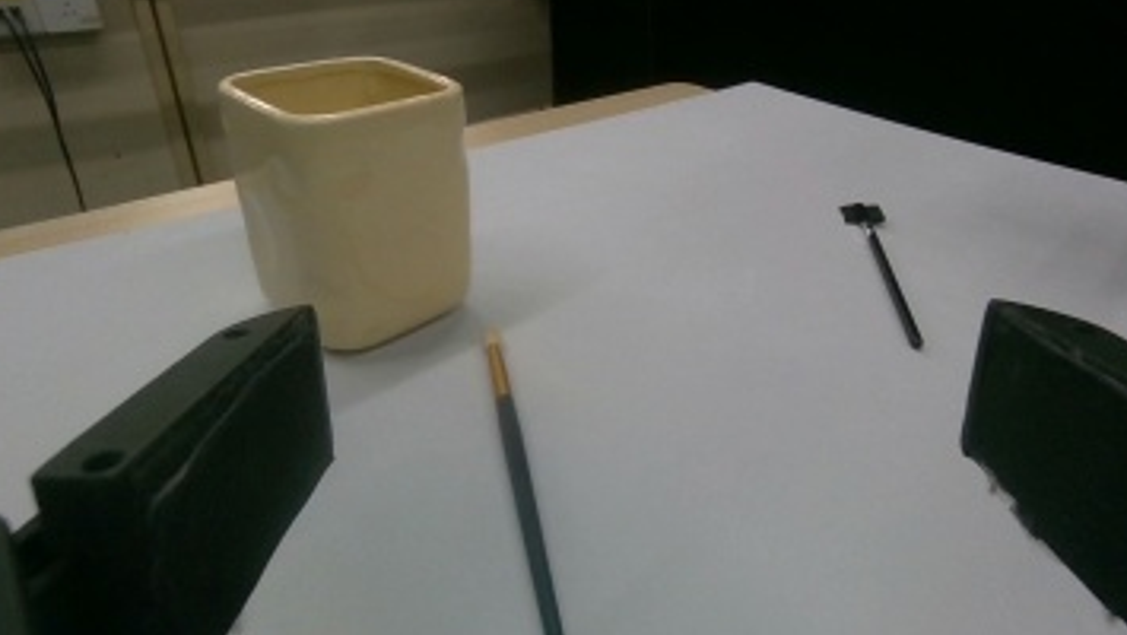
length of the cup: 136 millimeters.
the cup physical width: 97 millimeters.
